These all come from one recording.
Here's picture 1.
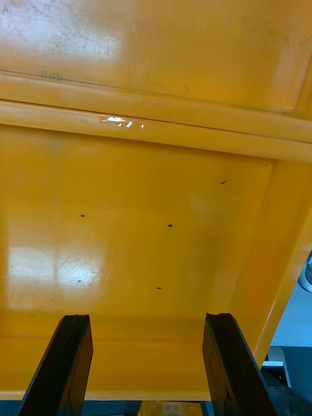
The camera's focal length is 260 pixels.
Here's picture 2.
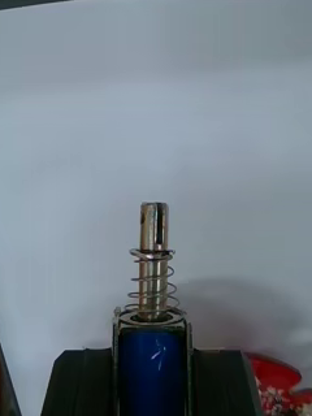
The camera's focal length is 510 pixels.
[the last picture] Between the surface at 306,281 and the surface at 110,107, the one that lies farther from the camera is the surface at 306,281.
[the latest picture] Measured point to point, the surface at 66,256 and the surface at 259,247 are 6.0 centimeters apart.
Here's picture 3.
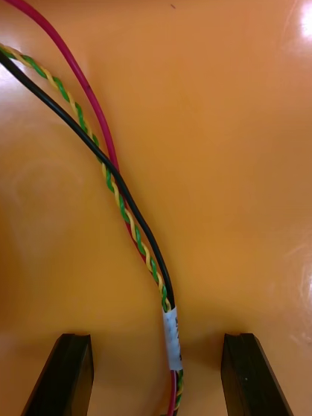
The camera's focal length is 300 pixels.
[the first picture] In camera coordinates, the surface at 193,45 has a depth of 22.0 centimeters.
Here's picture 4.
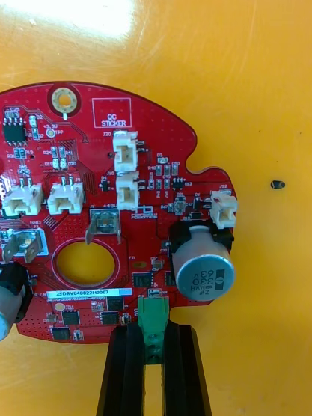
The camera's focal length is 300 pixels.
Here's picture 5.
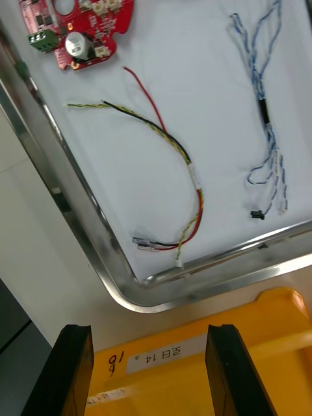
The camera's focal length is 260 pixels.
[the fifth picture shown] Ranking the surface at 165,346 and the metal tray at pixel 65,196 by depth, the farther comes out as the surface at 165,346.
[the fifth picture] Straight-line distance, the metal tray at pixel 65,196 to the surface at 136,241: 8.1 centimeters.
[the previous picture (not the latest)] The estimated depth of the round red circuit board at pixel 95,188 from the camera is 7.9 centimeters.
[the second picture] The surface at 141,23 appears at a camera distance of 12.5 centimeters.
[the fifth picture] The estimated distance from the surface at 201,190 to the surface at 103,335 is 20.7 centimeters.
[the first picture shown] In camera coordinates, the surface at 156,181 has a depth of 26.2 centimeters.
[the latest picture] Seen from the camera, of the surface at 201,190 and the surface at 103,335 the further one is the surface at 103,335.
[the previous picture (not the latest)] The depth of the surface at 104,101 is 7.0 centimeters.
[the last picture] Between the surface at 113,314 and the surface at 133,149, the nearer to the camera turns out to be the surface at 133,149.
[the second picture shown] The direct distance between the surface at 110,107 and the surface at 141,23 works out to 2.4 centimeters.
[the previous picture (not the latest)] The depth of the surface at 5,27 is 7.6 centimeters.
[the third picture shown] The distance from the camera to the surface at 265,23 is 7.2 centimeters.
